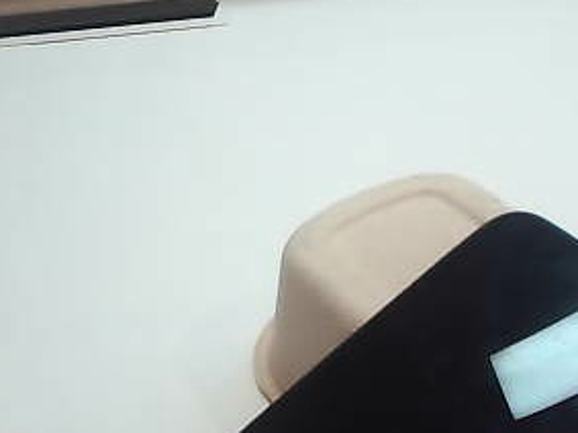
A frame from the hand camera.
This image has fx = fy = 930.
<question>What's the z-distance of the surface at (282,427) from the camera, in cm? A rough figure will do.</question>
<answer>Depth: 25 cm.</answer>
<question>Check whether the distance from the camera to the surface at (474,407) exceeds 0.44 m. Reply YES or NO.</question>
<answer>NO.</answer>
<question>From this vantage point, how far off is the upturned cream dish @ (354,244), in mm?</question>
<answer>Roughly 311 mm from the viewpoint.</answer>
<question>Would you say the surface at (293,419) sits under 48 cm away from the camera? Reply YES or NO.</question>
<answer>YES.</answer>
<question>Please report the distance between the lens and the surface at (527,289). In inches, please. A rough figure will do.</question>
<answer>The camera is 10 in from the surface at (527,289).</answer>
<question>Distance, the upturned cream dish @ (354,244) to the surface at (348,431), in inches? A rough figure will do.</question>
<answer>Roughly 3 in.</answer>
